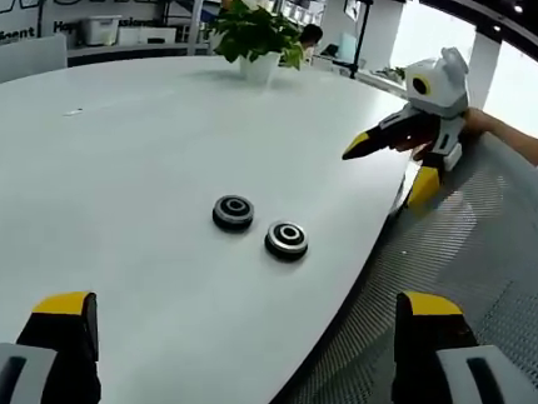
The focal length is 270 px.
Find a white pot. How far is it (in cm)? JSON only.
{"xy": [258, 71], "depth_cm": 90.0}
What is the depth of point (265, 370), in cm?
15.2
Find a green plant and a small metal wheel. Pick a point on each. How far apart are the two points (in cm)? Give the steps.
Green plant: pixel (253, 34), depth ≈ 81.3 cm
Small metal wheel: pixel (233, 212), depth ≈ 27.0 cm
Offset across the image ≈ 52.3 cm
Depth offset = 81.3 − 27.0 = 54.3 cm
Straight-line distance = √(offset across the image² + depth offset²) = √(52.3² + 54.3²) = 75.4 cm
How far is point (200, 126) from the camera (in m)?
0.491
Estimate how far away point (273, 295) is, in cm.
21.3
